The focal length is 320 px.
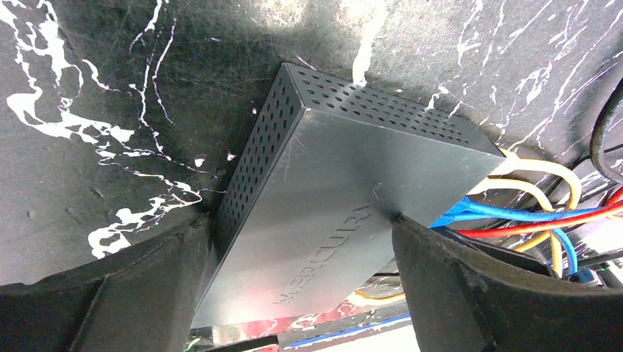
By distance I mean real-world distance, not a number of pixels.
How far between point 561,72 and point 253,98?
136mm

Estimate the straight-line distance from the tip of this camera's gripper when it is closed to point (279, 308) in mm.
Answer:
78

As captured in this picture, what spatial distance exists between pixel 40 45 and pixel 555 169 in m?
0.244

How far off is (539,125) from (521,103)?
1.13 inches

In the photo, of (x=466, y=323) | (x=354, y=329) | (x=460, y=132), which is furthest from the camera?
(x=354, y=329)

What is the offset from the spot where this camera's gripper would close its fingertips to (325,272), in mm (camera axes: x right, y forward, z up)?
(13, 21, -33)

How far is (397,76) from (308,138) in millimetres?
48

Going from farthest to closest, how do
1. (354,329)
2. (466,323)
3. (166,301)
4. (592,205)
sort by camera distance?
(354,329)
(592,205)
(166,301)
(466,323)

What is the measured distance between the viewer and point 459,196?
146 mm

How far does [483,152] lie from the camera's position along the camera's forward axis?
12.4cm

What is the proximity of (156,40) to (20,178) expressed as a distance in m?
0.070

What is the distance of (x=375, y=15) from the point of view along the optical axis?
3.79 inches

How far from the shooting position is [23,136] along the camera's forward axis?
0.312 feet

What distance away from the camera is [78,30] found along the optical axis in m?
0.078

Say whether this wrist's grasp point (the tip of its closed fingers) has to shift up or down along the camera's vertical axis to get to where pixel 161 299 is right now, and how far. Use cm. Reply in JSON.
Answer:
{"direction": "down", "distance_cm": 2.0}

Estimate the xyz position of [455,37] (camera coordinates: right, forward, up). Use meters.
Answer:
(0.053, 0.110, 0.050)

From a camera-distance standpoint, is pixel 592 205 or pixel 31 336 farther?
pixel 592 205

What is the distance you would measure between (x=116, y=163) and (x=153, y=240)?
32 mm

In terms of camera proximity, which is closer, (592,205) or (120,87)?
(120,87)

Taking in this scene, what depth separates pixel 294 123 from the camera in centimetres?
8.8

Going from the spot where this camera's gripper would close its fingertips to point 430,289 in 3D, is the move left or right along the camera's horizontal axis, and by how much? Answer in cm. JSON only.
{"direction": "right", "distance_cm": 4.3}

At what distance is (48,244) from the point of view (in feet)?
0.438

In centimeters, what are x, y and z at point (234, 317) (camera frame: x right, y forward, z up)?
(-4.2, 18.6, -8.2)

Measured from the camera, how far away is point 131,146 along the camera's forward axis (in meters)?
0.108

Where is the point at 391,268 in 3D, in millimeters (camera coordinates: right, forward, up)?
(72, 265, -75)

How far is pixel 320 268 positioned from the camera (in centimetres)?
16.5
